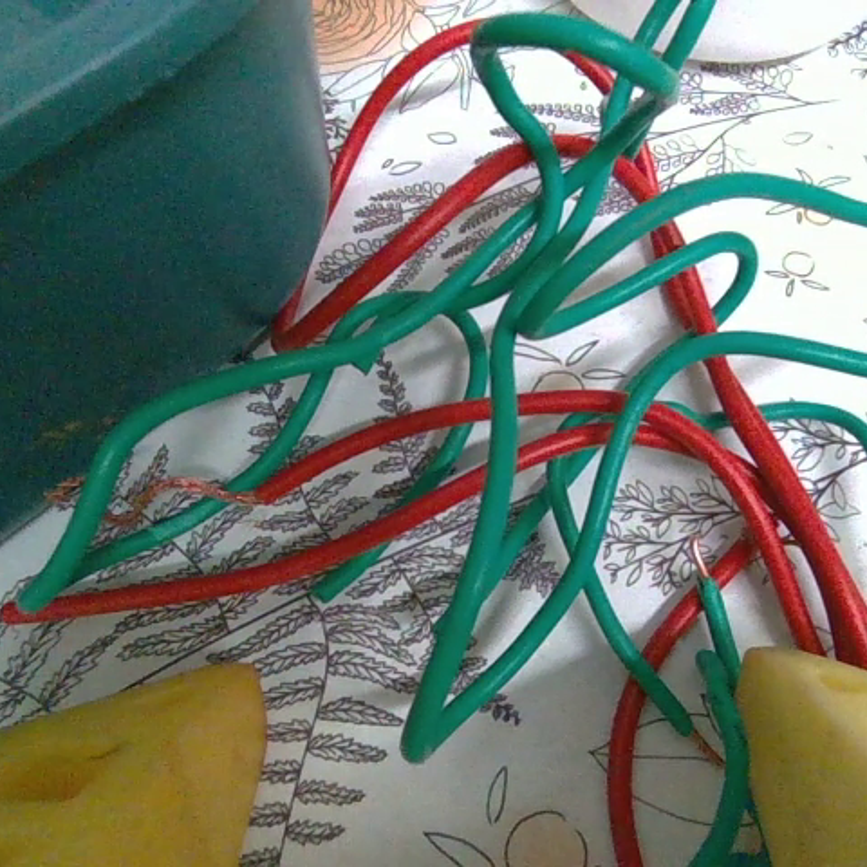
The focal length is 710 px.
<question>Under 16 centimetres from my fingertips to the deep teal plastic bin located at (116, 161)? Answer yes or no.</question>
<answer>yes</answer>
